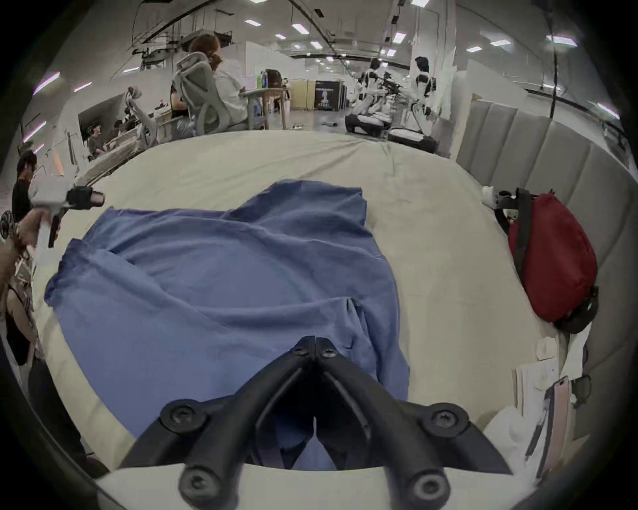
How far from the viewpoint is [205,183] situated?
36.3 centimetres

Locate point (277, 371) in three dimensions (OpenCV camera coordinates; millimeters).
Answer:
(-18, 50, 71)

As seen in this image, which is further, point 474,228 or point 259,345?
point 474,228

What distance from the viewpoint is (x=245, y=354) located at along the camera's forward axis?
0.141 metres

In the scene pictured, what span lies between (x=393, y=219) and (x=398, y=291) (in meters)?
0.142

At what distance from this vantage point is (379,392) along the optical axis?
5.7 centimetres

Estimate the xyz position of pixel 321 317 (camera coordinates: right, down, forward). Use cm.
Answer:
(0.2, 5.3, 15.6)

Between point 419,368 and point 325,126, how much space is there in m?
4.449

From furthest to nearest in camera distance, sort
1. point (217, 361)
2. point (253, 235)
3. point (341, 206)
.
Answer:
point (341, 206)
point (253, 235)
point (217, 361)

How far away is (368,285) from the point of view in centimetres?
18.8

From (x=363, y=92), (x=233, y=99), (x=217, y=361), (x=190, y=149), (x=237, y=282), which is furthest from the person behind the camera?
(x=363, y=92)

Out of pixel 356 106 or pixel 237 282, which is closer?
pixel 237 282

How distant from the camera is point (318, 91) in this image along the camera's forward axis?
4.967 meters

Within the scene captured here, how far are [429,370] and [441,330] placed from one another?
47mm

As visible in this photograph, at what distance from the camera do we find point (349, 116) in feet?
9.366

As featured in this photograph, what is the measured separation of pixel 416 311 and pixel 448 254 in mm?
126

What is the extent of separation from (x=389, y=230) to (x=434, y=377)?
0.207 meters

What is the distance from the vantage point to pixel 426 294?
197 mm

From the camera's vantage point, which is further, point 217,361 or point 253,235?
point 253,235

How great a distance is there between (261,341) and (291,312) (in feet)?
0.123

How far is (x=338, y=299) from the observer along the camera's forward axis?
0.164 meters

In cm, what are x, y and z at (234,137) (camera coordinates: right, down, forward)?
(-38.6, -54.0, 70.3)

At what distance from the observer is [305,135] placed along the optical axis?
69.5 cm
